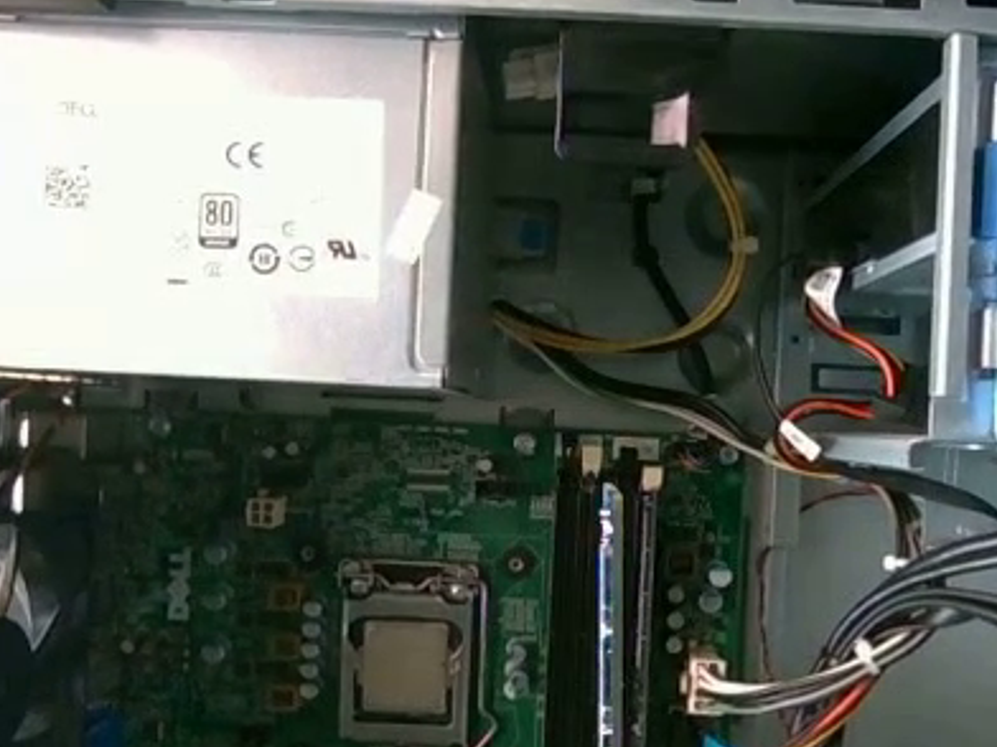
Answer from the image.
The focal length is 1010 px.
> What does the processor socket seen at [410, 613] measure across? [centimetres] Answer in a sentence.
From the image, the width of the processor socket seen at [410, 613] is estimated at 4.7 cm.
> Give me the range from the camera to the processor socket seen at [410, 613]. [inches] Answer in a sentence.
From where the picture was taken, the processor socket seen at [410, 613] is about 14.1 in away.
